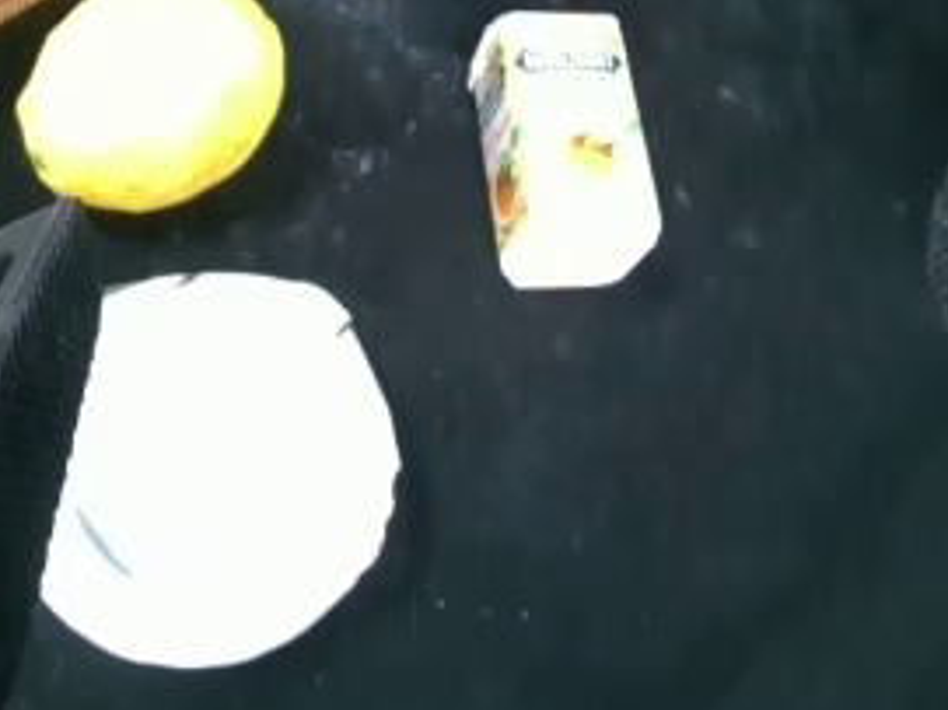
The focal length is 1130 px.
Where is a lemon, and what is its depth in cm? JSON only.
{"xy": [155, 89], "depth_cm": 31.4}
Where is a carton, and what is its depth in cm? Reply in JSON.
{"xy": [571, 152], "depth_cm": 34.3}
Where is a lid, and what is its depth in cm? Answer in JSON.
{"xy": [215, 473], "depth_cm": 30.1}
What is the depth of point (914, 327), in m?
0.39
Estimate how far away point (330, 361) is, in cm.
30.9
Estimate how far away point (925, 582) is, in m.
0.35
